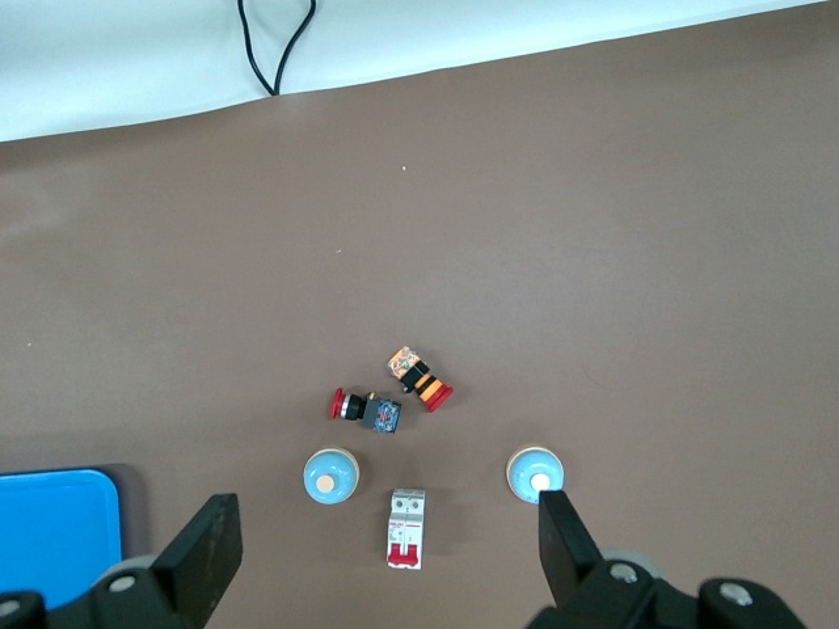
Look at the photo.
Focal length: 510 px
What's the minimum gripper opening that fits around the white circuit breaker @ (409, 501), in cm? approximately 3.6 centimetres
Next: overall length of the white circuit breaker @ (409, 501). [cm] approximately 8.2 centimetres
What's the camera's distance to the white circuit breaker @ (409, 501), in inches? approximately 21.9 inches
